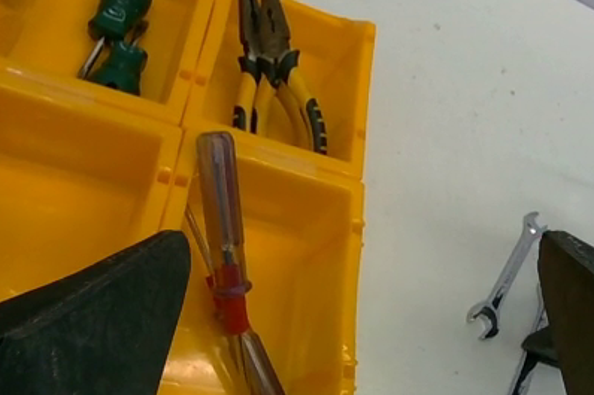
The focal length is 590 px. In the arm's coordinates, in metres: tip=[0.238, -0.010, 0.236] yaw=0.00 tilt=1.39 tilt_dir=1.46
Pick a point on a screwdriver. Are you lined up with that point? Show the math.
Screwdriver: at (223, 252)
Where the gripper would land if it went straight down: (164, 375)
Offset right in the image ≈ 0.011 m
Offset up in the image ≈ 0.060 m
Image right, in the arm's axes = (cos(yaw), sin(yaw)) = (cos(0.00), sin(0.00)) = (1.000, 0.000)
Image up, in the arm's axes = (-sin(yaw), cos(yaw)) = (0.000, 1.000)
Move = offset right · image right + offset up · image up = 0.011 · (1.000, 0.000) + 0.060 · (0.000, 1.000) = (0.011, 0.060) m
Goal = tip + move = (0.238, -0.010) + (0.011, 0.060) = (0.249, 0.050) m
Distance to move = √(0.011² + 0.060²) = 0.061 m
Lined up (within 0.02 m)? 0.061 ≥ 0.02, so no
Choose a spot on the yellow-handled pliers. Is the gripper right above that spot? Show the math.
Yellow-handled pliers: at (272, 76)
Where the gripper would land if it went straight down: (164, 375)
Offset right in the image ≈ 0.034 m
Offset up in the image ≈ 0.204 m
Image right, in the arm's axes = (cos(yaw), sin(yaw)) = (cos(0.00), sin(0.00)) = (1.000, 0.000)
Image up, in the arm's axes = (-sin(yaw), cos(yaw)) = (0.000, 1.000)
Move = offset right · image right + offset up · image up = 0.034 · (1.000, 0.000) + 0.204 · (0.000, 1.000) = (0.034, 0.204) m
Goal = tip + move = (0.238, -0.010) + (0.034, 0.204) = (0.272, 0.194) m
Distance to move = √(0.034² + 0.204²) = 0.207 m
Lined up (within 0.02 m)? 0.207 ≥ 0.02, so no
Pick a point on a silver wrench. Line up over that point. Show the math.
Silver wrench: at (485, 310)
Where the gripper would land if it went straight down: (164, 375)
Offset right in the image ≈ 0.245 m
Offset up in the image ≈ 0.069 m
Image right, in the arm's axes = (cos(yaw), sin(yaw)) = (cos(0.00), sin(0.00)) = (1.000, 0.000)
Image up, in the arm's axes = (-sin(yaw), cos(yaw)) = (0.000, 1.000)
Move = offset right · image right + offset up · image up = 0.245 · (1.000, 0.000) + 0.069 · (0.000, 1.000) = (0.245, 0.069) m
Goal = tip + move = (0.238, -0.010) + (0.245, 0.069) = (0.483, 0.059) m
Distance to move = √(0.245² + 0.069²) = 0.255 m
Lined up before moving (within 0.02 m)? 0.255 ≥ 0.02, so no
